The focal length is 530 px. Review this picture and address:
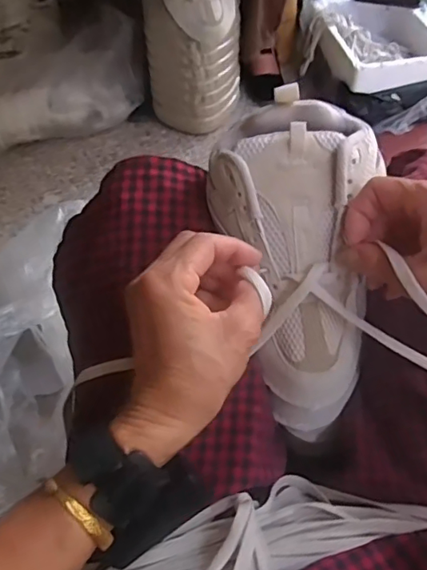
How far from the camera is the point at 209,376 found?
0.976ft

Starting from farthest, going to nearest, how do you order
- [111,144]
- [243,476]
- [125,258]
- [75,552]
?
[111,144], [125,258], [243,476], [75,552]

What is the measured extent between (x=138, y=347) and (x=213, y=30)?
89.8 centimetres

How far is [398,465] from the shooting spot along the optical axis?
1.158ft

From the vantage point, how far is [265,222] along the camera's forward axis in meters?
0.36

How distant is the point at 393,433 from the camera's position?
372 millimetres

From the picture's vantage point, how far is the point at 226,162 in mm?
358

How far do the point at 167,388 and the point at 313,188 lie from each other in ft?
0.55

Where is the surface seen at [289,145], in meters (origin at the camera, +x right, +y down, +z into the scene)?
(0.052, -0.093, 0.351)

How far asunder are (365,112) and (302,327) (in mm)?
963

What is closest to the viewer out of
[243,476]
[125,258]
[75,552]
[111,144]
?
[75,552]

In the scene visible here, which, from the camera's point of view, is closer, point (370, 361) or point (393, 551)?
point (393, 551)

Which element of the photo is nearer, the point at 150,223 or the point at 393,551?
the point at 393,551

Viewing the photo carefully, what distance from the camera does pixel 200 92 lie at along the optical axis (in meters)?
1.15

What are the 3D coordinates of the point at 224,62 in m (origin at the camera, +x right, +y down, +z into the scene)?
(0.027, -0.480, 1.142)

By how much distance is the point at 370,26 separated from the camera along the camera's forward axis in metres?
1.32

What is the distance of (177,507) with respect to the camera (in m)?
0.34

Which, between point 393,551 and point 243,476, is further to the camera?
point 243,476

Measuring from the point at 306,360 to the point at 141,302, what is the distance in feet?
0.41

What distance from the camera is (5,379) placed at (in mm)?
760

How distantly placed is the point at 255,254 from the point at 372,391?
0.15 metres

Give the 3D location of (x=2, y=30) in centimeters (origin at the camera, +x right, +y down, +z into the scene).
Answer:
(-53.3, -64.9, 139.4)

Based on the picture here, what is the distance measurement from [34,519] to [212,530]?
116mm
